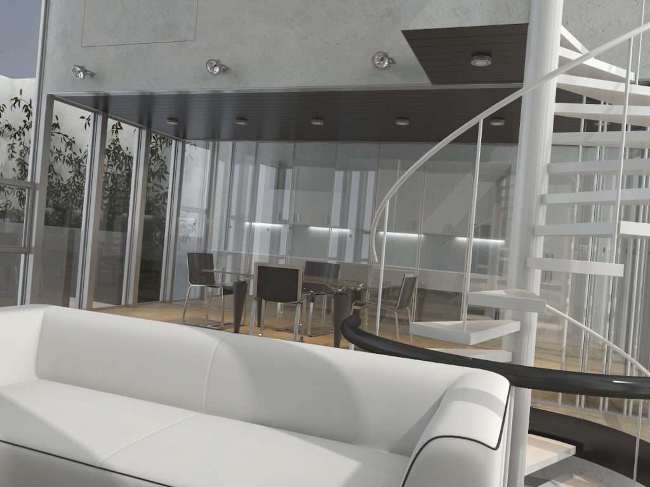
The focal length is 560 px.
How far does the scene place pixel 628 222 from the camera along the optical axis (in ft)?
8.60

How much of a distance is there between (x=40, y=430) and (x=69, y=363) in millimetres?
719

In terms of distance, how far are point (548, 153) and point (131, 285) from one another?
259 inches

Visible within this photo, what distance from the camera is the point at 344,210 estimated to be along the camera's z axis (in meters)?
8.25

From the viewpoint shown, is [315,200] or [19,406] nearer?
[19,406]

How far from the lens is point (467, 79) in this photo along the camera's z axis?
486cm

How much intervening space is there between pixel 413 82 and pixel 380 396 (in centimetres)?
357

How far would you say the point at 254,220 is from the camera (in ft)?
28.7

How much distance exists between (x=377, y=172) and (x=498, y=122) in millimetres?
2233

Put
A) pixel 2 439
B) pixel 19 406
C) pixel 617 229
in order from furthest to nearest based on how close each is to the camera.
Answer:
pixel 617 229 → pixel 19 406 → pixel 2 439

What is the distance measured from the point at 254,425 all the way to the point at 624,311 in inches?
144

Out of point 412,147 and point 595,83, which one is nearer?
point 595,83

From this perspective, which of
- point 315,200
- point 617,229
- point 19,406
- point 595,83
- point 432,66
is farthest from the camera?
point 315,200

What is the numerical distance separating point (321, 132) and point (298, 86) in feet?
7.24

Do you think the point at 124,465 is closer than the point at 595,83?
Yes

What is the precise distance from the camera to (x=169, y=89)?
238 inches

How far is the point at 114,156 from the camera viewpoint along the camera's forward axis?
26.1 ft

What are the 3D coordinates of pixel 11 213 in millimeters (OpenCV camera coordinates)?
(-3597, -346, 6464)

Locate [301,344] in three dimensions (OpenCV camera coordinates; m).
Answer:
(-0.11, 0.46, 2.57)

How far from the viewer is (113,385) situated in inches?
108

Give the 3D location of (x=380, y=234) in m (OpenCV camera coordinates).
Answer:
(0.79, -0.12, 8.02)

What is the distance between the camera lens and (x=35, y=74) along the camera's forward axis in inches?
261

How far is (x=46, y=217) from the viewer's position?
6930mm
